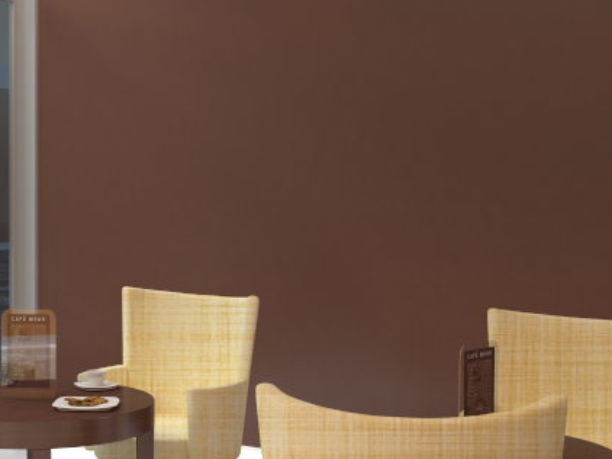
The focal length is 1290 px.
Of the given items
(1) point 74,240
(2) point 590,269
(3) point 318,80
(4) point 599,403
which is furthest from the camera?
(1) point 74,240

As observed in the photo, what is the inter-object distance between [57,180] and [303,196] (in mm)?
1595

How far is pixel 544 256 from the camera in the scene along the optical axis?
231 inches

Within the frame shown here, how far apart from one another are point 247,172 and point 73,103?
3.96 feet

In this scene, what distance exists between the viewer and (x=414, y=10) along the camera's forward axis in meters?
6.18

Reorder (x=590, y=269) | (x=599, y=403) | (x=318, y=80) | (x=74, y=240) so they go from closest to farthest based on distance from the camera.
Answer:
(x=599, y=403), (x=590, y=269), (x=318, y=80), (x=74, y=240)

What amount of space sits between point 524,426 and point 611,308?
2.87 metres

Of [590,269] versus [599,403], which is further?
[590,269]

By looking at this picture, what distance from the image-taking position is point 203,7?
678 cm

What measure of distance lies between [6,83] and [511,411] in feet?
16.2

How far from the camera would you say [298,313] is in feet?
21.6

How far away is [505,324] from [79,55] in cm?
330

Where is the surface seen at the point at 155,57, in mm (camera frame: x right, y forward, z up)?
(-816, 6933, 935)

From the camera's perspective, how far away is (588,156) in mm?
5722

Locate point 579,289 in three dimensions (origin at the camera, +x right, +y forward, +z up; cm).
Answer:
(119, 577, -26)

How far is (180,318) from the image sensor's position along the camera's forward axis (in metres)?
5.71

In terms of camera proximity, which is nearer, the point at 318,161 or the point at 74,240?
the point at 318,161

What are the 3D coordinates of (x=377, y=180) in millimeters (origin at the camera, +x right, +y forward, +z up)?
(346, 6318, 238)

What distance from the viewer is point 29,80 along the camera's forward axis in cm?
730

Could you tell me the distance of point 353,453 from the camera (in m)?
2.92

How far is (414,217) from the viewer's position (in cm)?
622

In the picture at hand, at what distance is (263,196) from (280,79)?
610 mm
